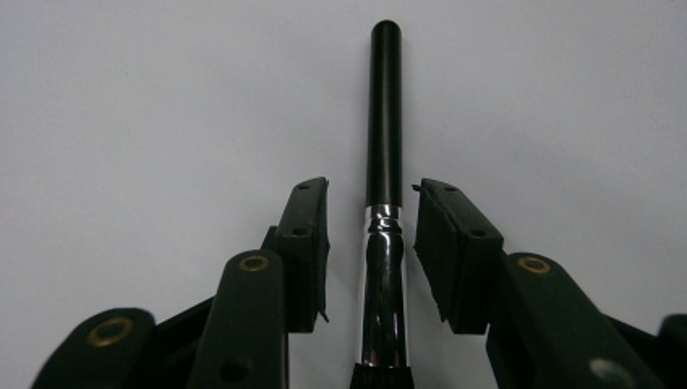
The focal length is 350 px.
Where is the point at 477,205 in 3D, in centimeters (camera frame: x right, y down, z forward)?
(4.5, 0.4, 11.9)

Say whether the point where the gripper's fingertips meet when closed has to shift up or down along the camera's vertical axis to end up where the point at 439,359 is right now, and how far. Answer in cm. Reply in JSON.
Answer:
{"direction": "down", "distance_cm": 4.3}

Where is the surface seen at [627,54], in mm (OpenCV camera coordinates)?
(110, -54, 134)

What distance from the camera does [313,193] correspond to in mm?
91

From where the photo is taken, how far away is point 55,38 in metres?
0.151

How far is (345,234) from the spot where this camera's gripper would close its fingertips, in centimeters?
1.2

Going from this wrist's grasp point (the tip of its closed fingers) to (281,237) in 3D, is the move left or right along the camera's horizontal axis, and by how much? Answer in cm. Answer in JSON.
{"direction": "left", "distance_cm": 2.2}

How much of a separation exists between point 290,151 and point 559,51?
0.112 metres

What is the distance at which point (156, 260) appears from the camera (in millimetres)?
119

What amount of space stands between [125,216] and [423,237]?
0.341ft

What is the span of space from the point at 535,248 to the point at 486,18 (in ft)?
0.309

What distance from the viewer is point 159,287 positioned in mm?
116

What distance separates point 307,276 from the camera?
2.87 inches

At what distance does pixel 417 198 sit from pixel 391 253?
0.032m

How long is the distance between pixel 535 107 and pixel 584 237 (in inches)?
1.93

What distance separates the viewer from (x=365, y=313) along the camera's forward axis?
8.6 cm

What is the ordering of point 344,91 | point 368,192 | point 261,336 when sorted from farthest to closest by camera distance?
point 344,91
point 368,192
point 261,336

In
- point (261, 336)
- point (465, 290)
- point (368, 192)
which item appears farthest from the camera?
point (368, 192)

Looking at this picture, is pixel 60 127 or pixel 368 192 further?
pixel 60 127

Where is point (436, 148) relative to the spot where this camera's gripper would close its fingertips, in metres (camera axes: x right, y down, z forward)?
(0.025, -0.023, 0.014)

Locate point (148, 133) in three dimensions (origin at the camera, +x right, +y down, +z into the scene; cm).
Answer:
(-7.4, -2.3, 13.4)

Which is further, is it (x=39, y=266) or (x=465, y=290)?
(x=39, y=266)

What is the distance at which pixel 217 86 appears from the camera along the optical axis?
5.47 inches

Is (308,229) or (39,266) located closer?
(308,229)

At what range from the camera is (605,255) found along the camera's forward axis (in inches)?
4.41

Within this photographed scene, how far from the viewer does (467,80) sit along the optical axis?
13.4 centimetres

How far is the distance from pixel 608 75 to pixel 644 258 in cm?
6.9
